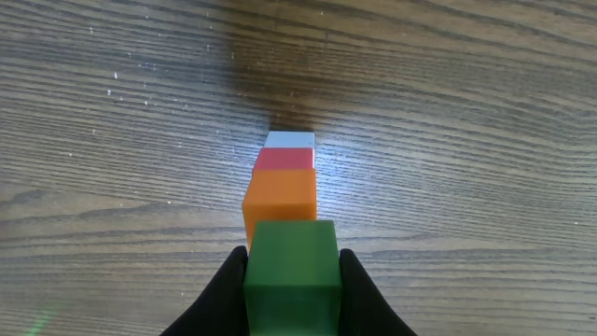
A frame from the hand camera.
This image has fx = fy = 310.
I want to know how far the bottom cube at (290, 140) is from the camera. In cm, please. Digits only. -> 16.1
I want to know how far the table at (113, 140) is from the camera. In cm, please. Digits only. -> 18.2
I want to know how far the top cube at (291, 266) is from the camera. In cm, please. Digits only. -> 8.7
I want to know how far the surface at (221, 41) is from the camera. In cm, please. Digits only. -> 15.6
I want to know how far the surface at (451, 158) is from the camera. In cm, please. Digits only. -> 18.0
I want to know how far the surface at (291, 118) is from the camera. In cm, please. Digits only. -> 17.2
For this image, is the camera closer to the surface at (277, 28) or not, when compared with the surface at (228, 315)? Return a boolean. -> False
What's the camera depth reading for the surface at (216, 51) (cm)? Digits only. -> 15.8
